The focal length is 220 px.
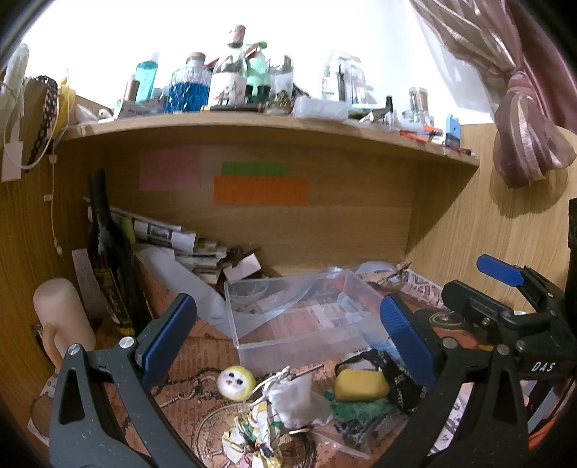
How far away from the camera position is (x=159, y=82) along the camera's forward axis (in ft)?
1.17

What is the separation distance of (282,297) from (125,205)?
1.331 ft

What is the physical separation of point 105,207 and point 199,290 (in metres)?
0.21

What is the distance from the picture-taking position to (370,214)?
0.54 meters

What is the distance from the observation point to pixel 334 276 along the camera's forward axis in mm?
445

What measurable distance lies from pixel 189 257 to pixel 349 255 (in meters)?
0.39

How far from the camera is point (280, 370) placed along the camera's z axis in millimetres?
272

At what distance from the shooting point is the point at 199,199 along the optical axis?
442mm

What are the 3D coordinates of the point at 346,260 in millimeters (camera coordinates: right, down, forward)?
(149, 72, 559)

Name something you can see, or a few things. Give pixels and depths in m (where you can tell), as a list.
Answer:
- curtain (523, 118)
- wooden shelf (252, 126): 0.235 m
- clear plastic bin (252, 345)
- dark wine bottle (108, 252): 0.221 m
- white cloth pouch (294, 397): 0.162 m
- beige cylinder (61, 316)

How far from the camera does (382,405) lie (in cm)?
16.9

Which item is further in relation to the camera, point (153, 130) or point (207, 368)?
point (207, 368)

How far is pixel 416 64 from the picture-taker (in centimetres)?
44.5

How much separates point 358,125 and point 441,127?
13.69 inches

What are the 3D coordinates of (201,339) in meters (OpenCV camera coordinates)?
(-0.141, 0.173, 0.311)

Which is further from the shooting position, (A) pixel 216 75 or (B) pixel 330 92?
(B) pixel 330 92

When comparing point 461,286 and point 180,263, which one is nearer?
point 461,286

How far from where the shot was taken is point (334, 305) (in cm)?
44.9
